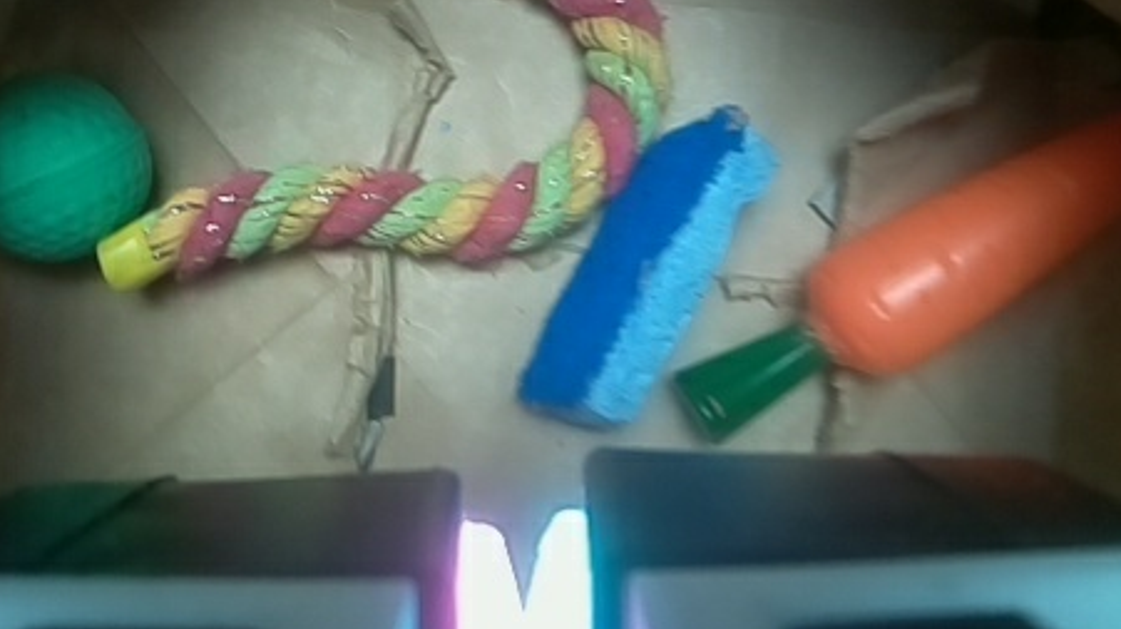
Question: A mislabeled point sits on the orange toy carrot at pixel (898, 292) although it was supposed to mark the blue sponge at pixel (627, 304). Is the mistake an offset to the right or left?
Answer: Right.

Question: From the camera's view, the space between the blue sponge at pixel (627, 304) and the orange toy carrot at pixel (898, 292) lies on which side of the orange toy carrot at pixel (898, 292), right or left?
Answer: Left.

